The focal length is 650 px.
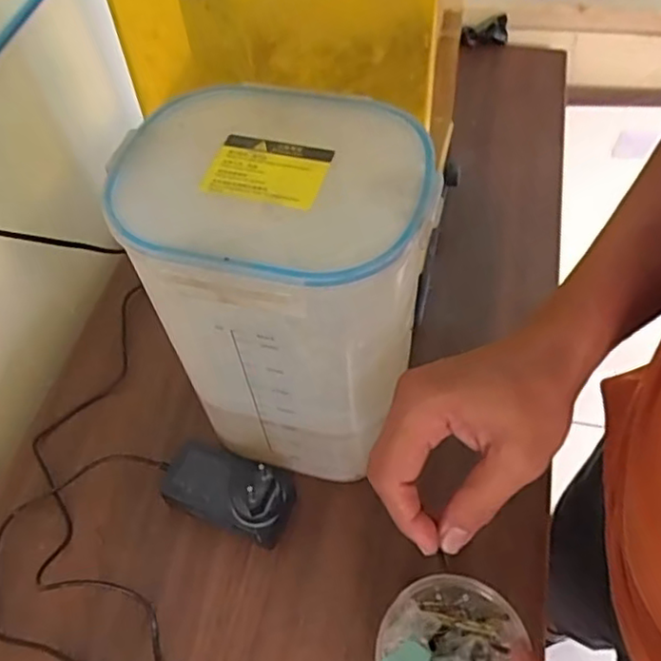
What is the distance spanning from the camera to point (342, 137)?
371mm

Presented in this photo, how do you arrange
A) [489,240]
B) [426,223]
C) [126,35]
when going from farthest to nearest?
[489,240] > [126,35] > [426,223]

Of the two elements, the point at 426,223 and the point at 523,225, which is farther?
the point at 523,225

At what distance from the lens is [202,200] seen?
13.67 inches

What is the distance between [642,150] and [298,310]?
33.81 inches

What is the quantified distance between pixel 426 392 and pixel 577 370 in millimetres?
83

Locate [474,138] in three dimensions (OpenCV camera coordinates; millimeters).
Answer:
(173, -232, 785)

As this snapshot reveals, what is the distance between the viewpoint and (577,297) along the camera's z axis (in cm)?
38.8

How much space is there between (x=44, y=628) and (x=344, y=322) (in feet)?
1.100

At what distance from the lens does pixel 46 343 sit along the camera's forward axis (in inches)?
27.08

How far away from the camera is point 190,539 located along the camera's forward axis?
0.520m

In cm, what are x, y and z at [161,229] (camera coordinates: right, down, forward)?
(-8.7, -5.2, 33.3)

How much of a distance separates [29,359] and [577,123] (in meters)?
0.780

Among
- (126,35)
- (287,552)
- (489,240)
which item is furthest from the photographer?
(489,240)

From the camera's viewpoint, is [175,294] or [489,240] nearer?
[175,294]

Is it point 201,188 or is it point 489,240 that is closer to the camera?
point 201,188

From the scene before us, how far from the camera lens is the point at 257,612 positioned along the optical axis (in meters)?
0.491

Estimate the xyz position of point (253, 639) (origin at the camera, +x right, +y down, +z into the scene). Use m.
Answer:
(-0.056, 0.226, 0.481)

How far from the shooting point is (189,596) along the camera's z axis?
498 mm

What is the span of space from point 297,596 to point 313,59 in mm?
383

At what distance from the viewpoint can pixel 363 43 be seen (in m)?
0.397

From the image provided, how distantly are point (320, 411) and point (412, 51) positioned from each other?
0.236 m

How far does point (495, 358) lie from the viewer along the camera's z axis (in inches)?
14.48
